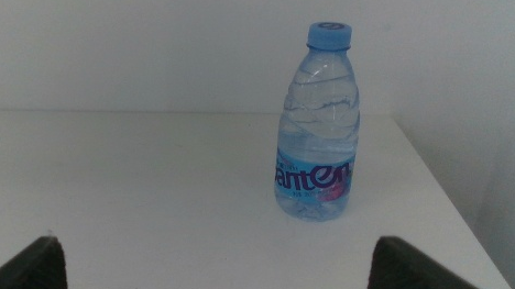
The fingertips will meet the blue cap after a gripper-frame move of 97 mm to the right, 17 mm up and 283 mm forward.
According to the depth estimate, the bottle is 402 mm from the camera.
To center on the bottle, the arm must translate right.
